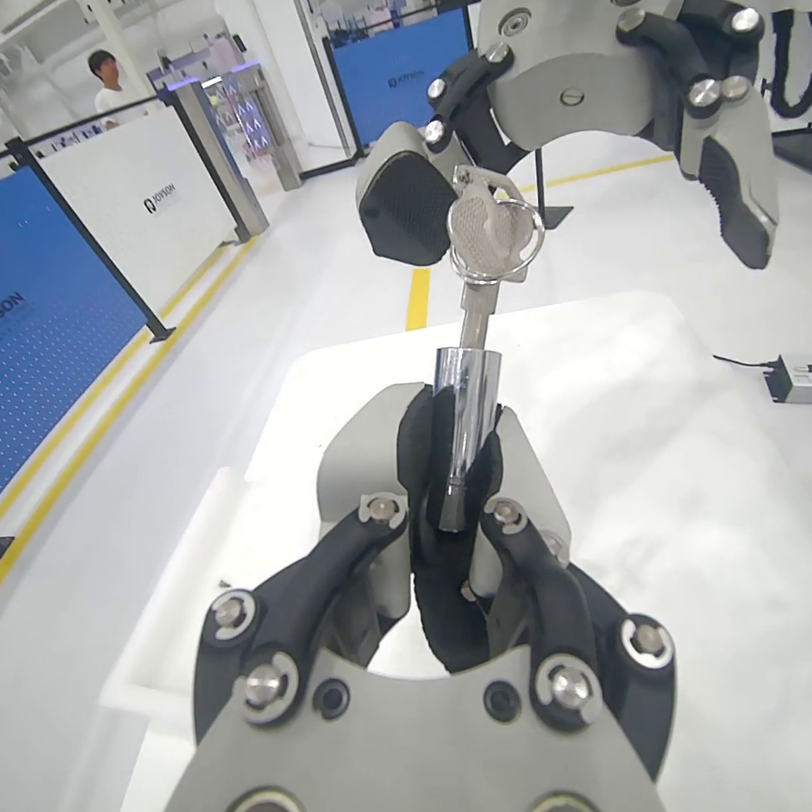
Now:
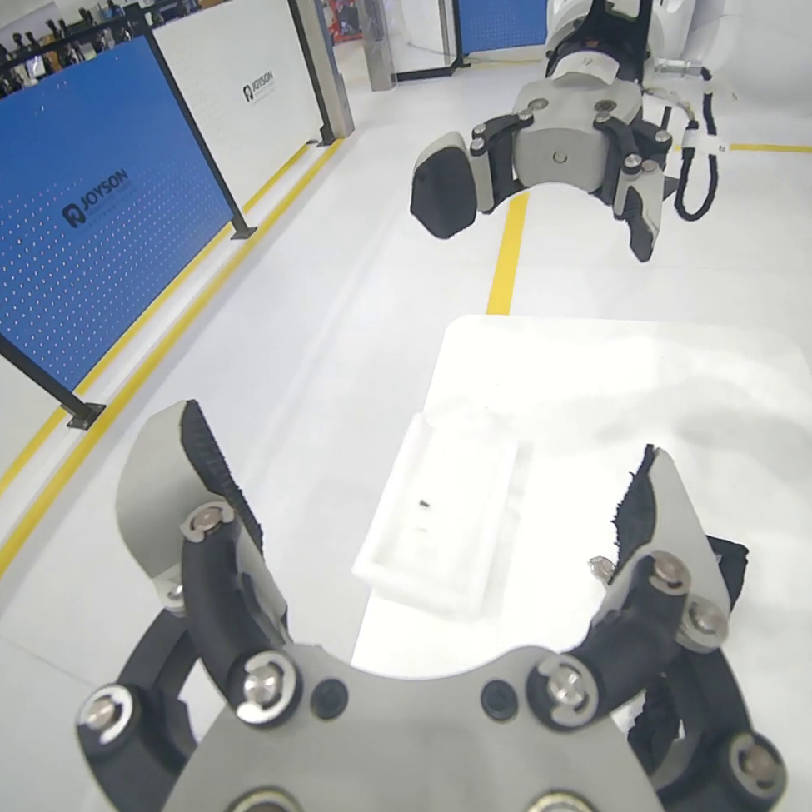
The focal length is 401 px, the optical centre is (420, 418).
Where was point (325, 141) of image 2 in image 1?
[241, 239]
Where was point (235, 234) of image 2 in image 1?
[153, 338]
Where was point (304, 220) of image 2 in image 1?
[222, 312]
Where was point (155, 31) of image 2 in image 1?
[41, 160]
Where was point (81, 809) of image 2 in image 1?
out of view
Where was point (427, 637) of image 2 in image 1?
hidden
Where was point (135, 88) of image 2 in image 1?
[24, 215]
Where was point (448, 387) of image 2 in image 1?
[281, 433]
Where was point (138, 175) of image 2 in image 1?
[35, 295]
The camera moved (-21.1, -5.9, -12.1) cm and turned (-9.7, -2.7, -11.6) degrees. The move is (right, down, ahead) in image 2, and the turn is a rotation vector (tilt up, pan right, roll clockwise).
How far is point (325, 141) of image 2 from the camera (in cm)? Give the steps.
Match in image 1: (241, 239)
Lens distortion: too large to triangulate
Depth by eye: about 338.9 cm
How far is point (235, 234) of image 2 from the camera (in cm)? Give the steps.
Match in image 1: (153, 338)
Lens distortion: small
Without the rotation = (153, 338) rotated by (9.7, 2.7, 11.6) degrees = (193, 215)
Disparity in x = 193 - 235 = -42 px
Pixels from centre = 193 - 420 = -227 px
Depth = (focal length * move right - pixels from centre * move ahead) / disparity = (401 * (-21.1) - (-227) * (-12.1)) / (-42) = (-8461.1 - 2746.7) / (-42) = -11207.8 / (-42) = 266.9 cm
